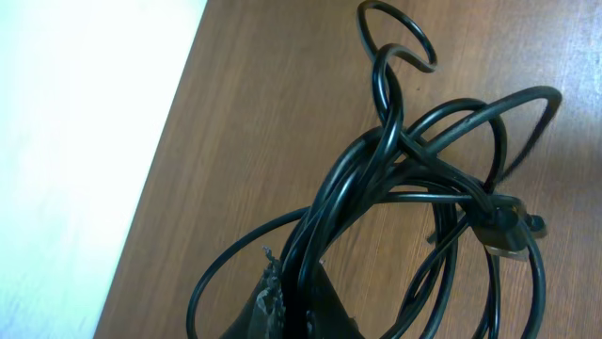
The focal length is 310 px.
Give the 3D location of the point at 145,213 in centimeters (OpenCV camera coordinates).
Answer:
(-28.5, 7.9, 55.4)

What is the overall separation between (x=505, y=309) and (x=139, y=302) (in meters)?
0.527

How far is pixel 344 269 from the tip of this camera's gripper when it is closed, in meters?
0.308

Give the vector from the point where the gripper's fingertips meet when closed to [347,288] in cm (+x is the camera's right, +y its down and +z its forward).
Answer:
(5.8, 11.3, 28.2)

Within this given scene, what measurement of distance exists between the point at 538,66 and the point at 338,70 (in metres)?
0.246

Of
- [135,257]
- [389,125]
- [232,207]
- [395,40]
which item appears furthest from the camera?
[135,257]

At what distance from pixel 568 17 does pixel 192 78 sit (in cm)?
57.0

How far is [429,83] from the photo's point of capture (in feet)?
1.296

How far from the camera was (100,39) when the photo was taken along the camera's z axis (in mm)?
466

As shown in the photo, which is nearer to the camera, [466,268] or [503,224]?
[503,224]

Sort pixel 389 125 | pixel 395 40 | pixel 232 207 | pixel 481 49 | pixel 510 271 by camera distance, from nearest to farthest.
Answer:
pixel 389 125 < pixel 510 271 < pixel 481 49 < pixel 395 40 < pixel 232 207

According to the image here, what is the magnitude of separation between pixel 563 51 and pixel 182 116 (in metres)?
0.571

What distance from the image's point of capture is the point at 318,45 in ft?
1.585

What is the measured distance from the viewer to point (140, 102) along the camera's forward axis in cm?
54.1

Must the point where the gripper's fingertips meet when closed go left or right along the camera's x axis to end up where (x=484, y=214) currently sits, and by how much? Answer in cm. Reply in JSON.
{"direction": "right", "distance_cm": 6.2}

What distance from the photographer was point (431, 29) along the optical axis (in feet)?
1.349

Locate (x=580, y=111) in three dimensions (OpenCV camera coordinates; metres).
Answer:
(0.297, -0.062, 0.321)

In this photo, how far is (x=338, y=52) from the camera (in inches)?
18.30

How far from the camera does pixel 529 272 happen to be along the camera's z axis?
0.306 m

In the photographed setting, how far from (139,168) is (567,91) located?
63.8 cm

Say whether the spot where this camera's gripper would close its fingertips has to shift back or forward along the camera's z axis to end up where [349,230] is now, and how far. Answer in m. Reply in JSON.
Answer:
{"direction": "forward", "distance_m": 0.298}

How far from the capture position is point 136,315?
506 millimetres

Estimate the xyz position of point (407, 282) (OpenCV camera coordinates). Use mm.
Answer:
(122, 130, 351)

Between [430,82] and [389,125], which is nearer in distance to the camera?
[389,125]

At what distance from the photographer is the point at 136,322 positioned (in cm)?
50.2

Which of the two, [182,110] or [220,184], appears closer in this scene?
[220,184]

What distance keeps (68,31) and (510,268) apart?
0.635 m
